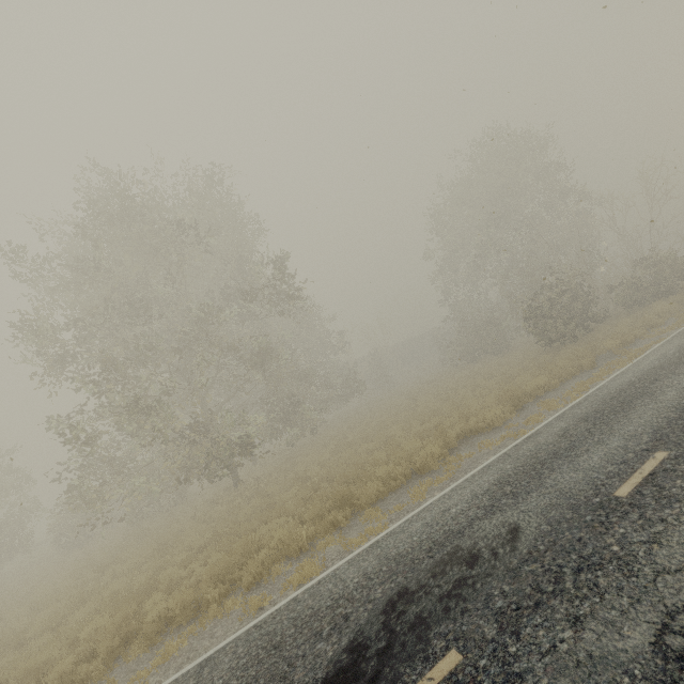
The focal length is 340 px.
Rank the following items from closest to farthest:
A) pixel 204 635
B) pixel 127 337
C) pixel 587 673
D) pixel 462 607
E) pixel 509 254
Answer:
pixel 587 673 → pixel 462 607 → pixel 204 635 → pixel 127 337 → pixel 509 254

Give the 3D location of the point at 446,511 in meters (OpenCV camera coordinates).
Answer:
(2.18, 3.55, 7.17)

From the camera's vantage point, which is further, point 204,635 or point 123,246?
point 123,246

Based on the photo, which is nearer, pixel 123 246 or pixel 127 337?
pixel 123 246

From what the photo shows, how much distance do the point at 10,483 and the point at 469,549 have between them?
3127 cm

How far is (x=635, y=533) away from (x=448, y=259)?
104ft

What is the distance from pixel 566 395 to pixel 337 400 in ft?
75.5

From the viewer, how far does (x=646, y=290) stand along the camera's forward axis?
2191cm

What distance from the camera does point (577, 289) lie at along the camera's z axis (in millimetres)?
21516

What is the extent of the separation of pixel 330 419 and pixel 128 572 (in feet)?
75.0

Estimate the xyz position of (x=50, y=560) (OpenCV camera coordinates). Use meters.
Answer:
(-17.59, 13.20, 20.66)

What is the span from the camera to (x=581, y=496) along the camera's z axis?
18.5 ft

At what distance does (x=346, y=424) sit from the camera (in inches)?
1042

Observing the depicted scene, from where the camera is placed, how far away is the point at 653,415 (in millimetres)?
7363

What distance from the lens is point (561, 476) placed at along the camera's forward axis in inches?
257

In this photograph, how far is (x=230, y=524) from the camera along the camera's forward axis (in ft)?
40.4

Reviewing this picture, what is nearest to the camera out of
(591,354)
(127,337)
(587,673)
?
(587,673)

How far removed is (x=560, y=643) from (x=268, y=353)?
59.8 feet

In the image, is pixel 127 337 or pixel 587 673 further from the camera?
pixel 127 337

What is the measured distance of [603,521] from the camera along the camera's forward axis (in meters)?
4.88

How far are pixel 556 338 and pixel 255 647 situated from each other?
2000 cm

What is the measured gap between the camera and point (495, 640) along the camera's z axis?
3.78m
